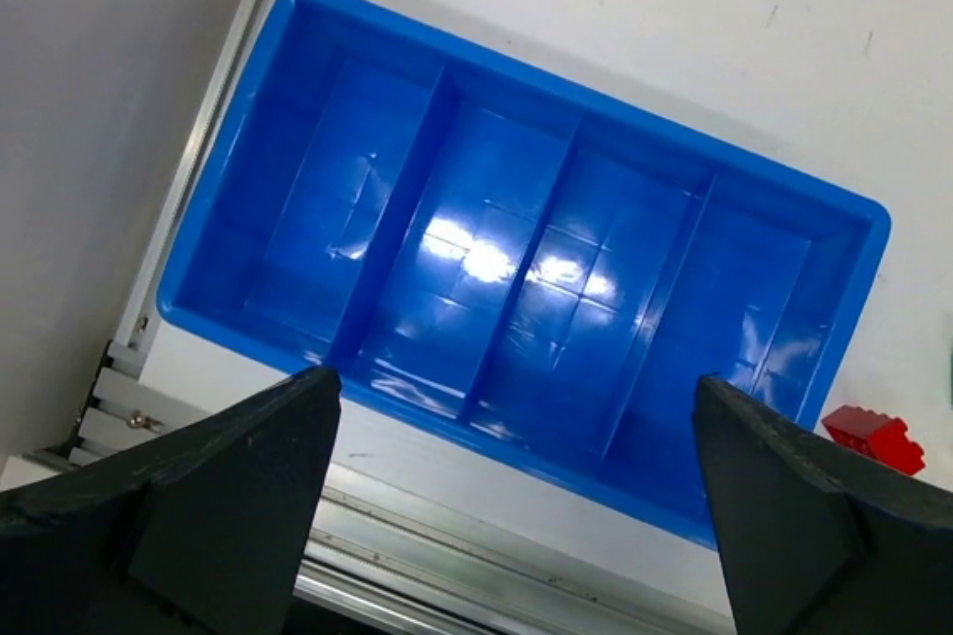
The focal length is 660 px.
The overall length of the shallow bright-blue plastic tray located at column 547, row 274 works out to 0.347 metres.
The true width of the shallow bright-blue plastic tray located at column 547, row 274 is 0.194 metres.
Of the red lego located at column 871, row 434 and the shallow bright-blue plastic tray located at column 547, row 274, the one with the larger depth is the shallow bright-blue plastic tray.
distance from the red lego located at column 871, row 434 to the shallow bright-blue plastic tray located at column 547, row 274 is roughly 0.209 metres
